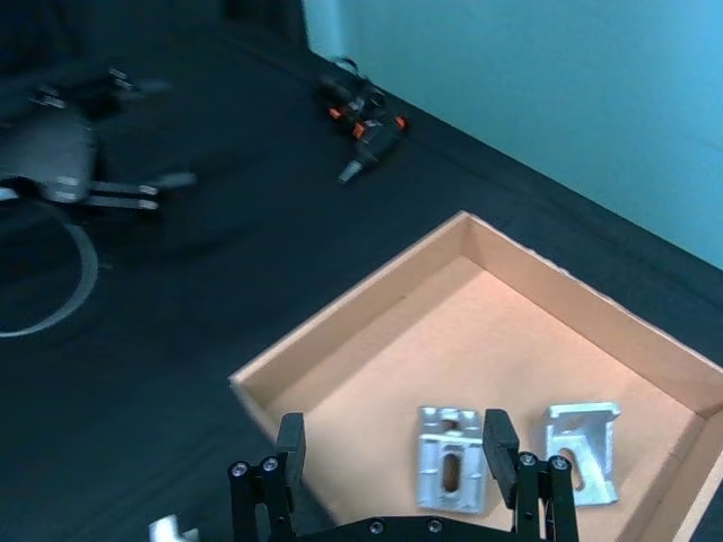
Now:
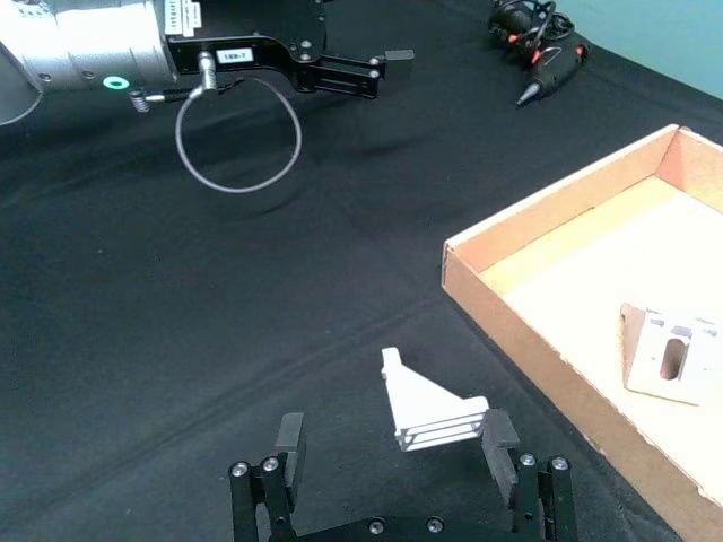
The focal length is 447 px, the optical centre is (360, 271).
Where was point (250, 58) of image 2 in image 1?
[13, 195]
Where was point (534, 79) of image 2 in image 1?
[355, 158]
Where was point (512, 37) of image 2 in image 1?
[334, 113]
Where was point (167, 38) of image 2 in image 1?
out of view
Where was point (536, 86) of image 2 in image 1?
[357, 164]
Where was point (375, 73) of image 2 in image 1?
[153, 205]
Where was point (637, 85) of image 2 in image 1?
[454, 152]
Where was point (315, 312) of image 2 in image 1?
[114, 459]
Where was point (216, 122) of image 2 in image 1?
[23, 226]
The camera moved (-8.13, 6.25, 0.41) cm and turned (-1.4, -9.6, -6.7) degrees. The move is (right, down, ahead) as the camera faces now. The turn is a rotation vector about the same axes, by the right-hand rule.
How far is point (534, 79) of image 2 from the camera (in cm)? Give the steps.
Same point in image 1: (355, 158)
Lens distortion: small
With the camera's turn undone = (355, 158) rotated by (1.4, 9.6, 6.7) degrees = (445, 149)
Disparity in x = 445 - 534 = -89 px
Pixels from centre = 445 - 360 = 85 px
Depth = (focal length * move right - pixels from centre * move ahead) / disparity = (447 * (-8.13) - 85 * 0.41) / (-89) = (-3634.11 - 34.85) / (-89) = -3668.96 / (-89) = 41.2 cm
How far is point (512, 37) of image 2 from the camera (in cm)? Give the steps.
Same point in image 1: (334, 113)
Lens distortion: small
With the camera's turn undone = (334, 113) rotated by (1.4, 9.6, 6.7) degrees = (429, 102)
Disparity in x = 429 - 512 = -83 px
Pixels from centre = 429 - 360 = 69 px
Depth = (focal length * move right - pixels from centre * move ahead) / disparity = (447 * (-8.13) - 69 * 0.41) / (-83) = (-3634.11 - 28.29) / (-83) = -3662.4 / (-83) = 44.1 cm
